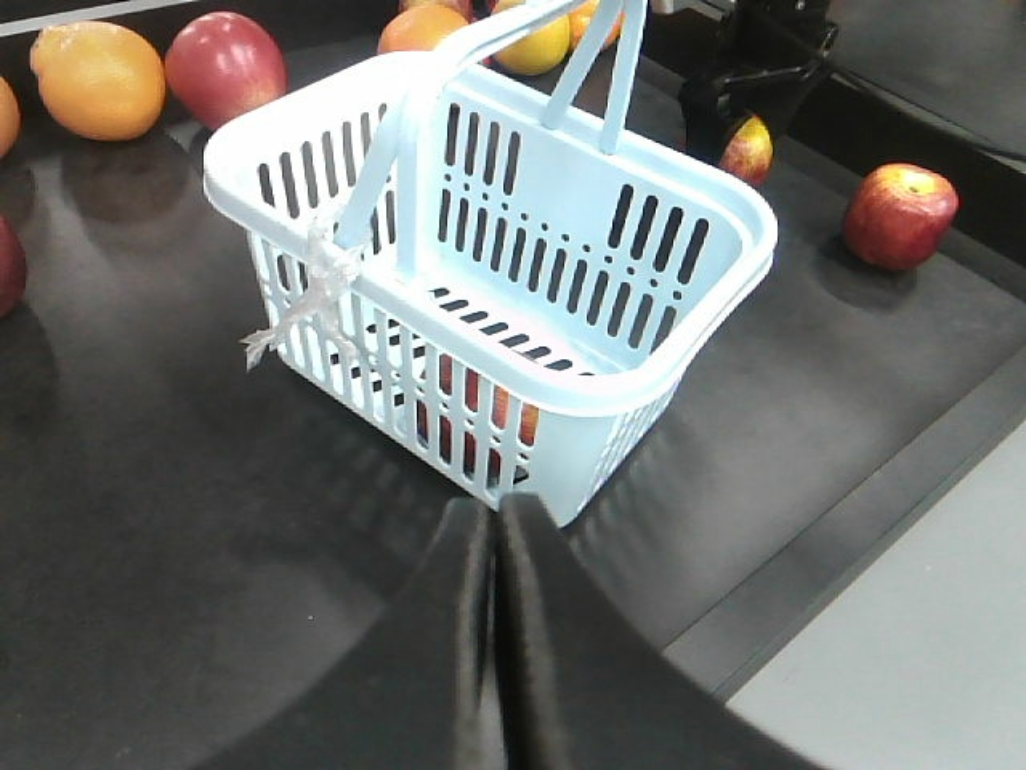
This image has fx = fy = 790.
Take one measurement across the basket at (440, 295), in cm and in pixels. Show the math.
Actual size ≈ 25.1 cm
Edge pixels: (307, 377), (678, 152)
Size in pixels = √((678 - 307)² + (377 - 152)²) = 434 px
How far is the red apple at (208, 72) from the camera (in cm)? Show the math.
Actual size ≈ 9.3 cm
Edge pixels: (172, 91), (273, 39)
Size in pixels = √((273 - 172)² + (91 - 39)²) = 114 px
Depth = focal length · actual size / size in pixels = 790 · 9.3 / 114 = 64.4 cm
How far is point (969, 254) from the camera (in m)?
0.66
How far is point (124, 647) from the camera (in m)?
0.38
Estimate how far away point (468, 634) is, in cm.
7.9
